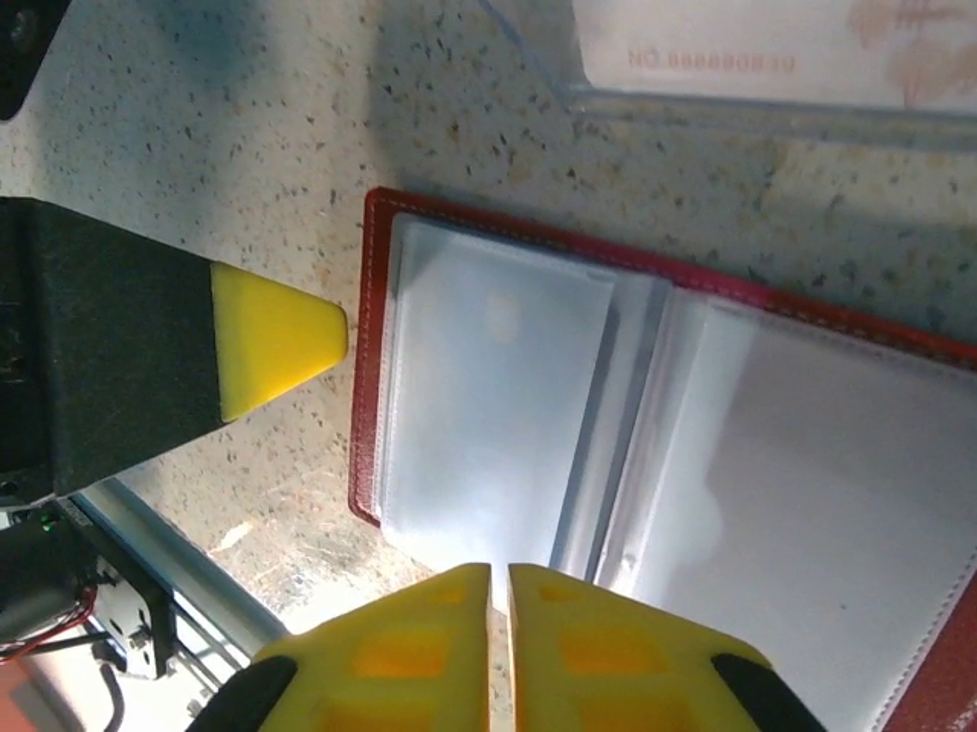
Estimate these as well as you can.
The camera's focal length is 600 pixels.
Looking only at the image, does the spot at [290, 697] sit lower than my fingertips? Yes.
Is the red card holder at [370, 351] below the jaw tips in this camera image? No.
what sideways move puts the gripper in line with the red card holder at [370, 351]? Around 1.4 in left.
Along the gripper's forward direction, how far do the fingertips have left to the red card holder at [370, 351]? Around 3.4 in forward.
